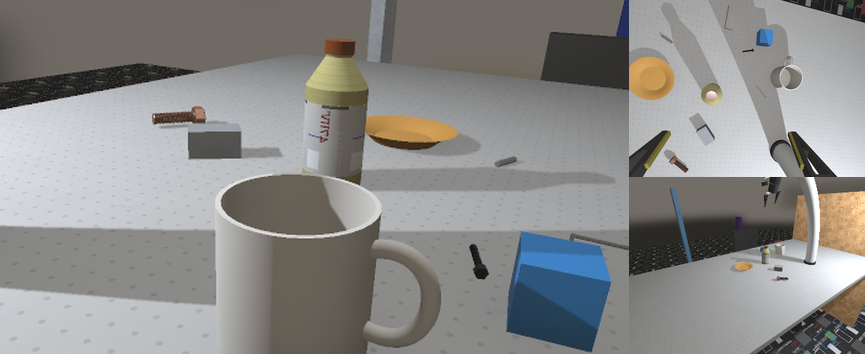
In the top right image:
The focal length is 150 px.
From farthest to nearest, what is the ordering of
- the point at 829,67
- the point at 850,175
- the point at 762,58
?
the point at 850,175 → the point at 829,67 → the point at 762,58

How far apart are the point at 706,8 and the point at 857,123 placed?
80.8cm

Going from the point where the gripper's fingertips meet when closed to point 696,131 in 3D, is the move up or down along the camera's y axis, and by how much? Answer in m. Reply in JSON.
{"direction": "down", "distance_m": 0.119}

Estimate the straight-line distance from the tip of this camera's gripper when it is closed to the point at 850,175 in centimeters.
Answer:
85.2

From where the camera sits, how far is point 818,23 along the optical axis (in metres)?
0.620

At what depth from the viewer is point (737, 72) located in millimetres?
563

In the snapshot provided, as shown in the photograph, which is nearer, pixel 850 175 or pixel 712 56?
pixel 712 56

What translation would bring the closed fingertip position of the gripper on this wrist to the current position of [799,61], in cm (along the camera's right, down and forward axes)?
(23.2, -14.6, 49.1)

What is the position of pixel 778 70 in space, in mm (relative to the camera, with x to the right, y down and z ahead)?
(113, -64, 532)

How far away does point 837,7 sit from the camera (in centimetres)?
153.7

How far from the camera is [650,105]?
20.07 inches

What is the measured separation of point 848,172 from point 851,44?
59.0 centimetres

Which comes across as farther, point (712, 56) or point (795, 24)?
point (795, 24)

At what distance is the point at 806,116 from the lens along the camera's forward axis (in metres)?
0.635

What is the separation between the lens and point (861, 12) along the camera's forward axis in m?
1.584

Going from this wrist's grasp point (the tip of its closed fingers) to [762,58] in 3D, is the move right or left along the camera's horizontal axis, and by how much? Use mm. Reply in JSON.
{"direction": "right", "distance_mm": 74}

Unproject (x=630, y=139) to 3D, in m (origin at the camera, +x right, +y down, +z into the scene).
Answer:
(-0.394, 0.174, 0.503)

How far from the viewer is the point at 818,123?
64.9 centimetres

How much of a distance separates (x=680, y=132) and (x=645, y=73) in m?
0.236

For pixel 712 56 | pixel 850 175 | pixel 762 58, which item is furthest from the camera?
pixel 850 175

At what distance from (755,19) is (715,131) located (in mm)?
453

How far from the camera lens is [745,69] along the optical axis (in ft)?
1.866

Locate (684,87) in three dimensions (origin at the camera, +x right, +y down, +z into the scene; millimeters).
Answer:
(-223, -3, 528)

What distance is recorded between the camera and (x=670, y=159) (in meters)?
0.526

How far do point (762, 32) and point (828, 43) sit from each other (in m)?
0.312

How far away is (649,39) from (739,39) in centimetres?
30.3

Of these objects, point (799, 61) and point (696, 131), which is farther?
point (799, 61)
